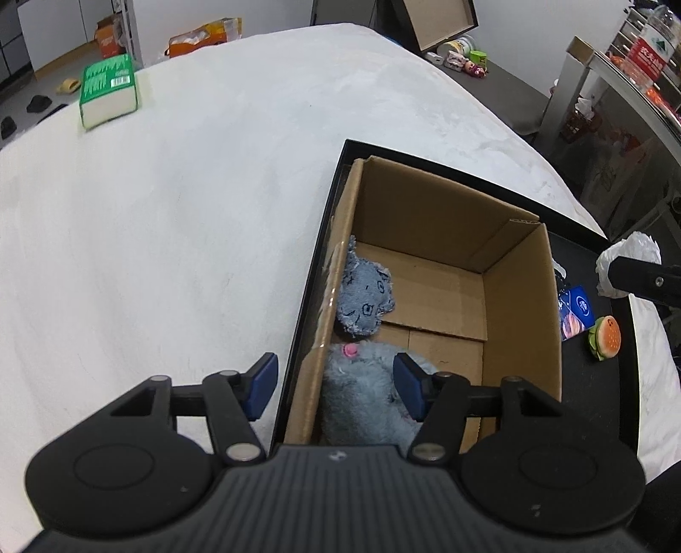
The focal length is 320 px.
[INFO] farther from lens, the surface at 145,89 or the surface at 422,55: The surface at 422,55
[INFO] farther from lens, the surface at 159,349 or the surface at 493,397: The surface at 159,349
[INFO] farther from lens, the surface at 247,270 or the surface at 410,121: The surface at 410,121
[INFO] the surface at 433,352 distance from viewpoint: 24.6 cm
